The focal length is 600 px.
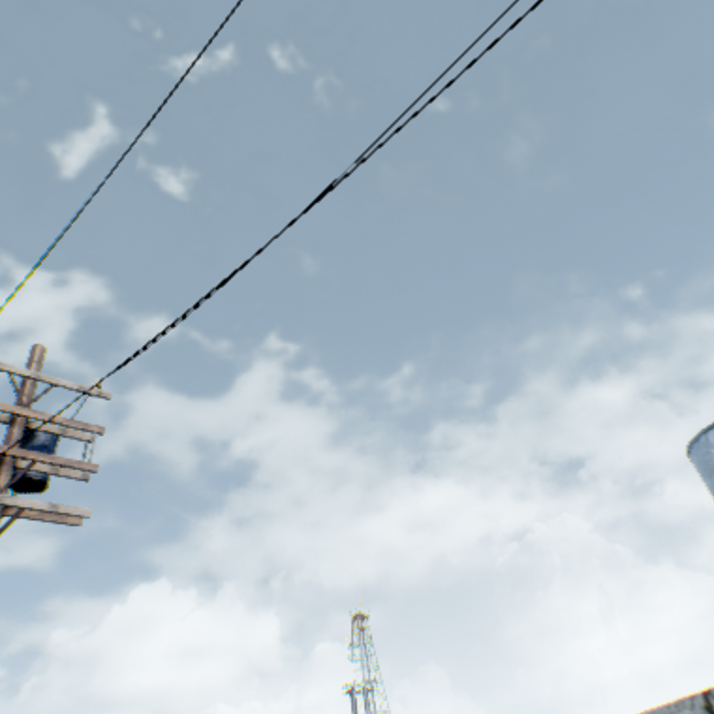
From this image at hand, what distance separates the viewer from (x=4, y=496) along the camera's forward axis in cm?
833

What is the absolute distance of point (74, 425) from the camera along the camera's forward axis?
31.0 ft

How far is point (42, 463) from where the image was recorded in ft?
29.3

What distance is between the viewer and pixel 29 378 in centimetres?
941
